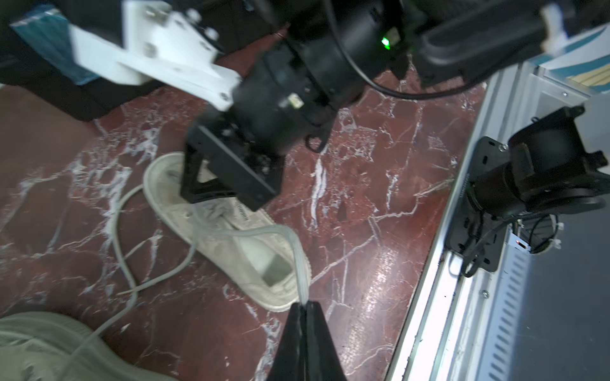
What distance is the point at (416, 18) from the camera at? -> 3.5in
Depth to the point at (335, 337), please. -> 10.5in
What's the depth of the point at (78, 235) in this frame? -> 11.3in
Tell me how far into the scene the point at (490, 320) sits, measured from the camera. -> 11.0in
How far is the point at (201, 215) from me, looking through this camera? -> 9.9in
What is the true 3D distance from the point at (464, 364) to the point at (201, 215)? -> 14.4in
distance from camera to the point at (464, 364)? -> 10.4in
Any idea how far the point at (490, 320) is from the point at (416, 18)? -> 14.0in
